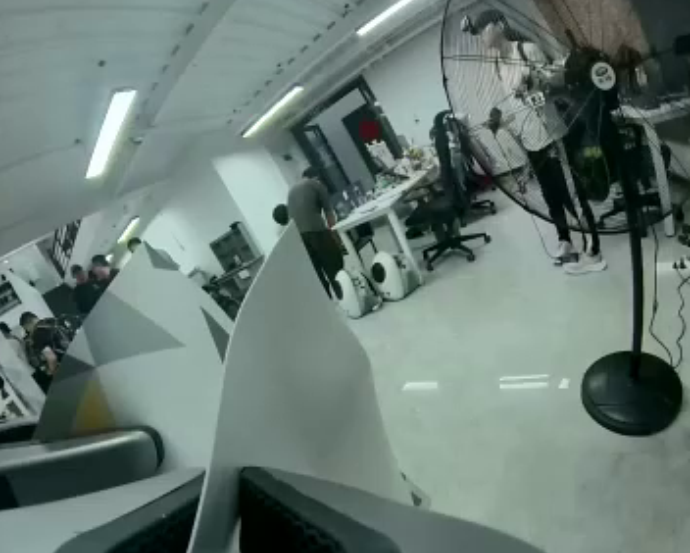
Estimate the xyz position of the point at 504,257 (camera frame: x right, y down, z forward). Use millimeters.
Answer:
(1348, -177, 2574)

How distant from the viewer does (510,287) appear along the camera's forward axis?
212.8 cm

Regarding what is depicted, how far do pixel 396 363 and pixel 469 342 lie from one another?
0.441 meters

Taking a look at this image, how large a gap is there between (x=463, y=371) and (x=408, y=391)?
0.303m

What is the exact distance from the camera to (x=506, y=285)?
85.66 inches

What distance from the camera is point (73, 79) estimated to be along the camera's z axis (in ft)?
4.833

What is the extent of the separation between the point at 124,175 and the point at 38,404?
3172 millimetres

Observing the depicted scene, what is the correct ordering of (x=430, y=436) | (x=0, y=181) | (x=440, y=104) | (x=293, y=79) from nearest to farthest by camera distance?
(x=430, y=436)
(x=0, y=181)
(x=293, y=79)
(x=440, y=104)

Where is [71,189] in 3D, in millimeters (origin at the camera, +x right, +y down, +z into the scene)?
(-3323, -1307, 2701)

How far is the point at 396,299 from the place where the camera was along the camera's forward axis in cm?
263.6

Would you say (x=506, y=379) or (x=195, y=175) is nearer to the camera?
(x=506, y=379)

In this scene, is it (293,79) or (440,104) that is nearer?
(293,79)

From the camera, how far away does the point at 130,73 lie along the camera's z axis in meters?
1.922

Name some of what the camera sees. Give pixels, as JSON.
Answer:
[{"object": "tablecloth", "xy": [295, 359]}]

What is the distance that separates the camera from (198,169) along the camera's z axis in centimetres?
415.1

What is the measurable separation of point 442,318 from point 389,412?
87.6cm

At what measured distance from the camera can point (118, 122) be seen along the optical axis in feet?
6.113

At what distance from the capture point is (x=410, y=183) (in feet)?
10.272
